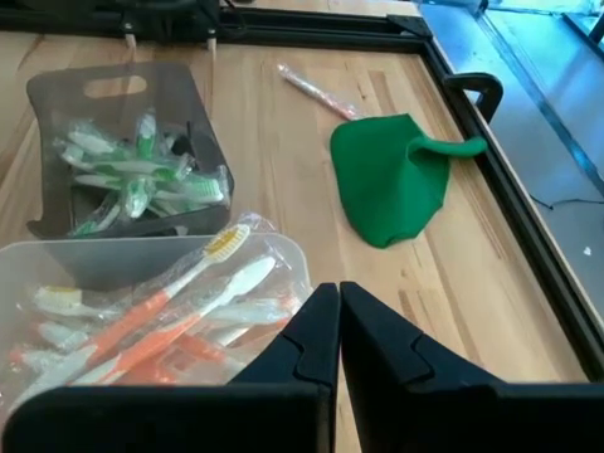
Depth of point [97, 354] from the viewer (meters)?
0.240 m
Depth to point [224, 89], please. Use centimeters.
51.0 cm
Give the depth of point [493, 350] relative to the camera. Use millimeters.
333 mm
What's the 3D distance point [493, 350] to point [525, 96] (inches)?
95.9 in
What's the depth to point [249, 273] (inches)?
9.7 in
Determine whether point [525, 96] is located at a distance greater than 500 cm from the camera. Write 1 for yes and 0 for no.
0
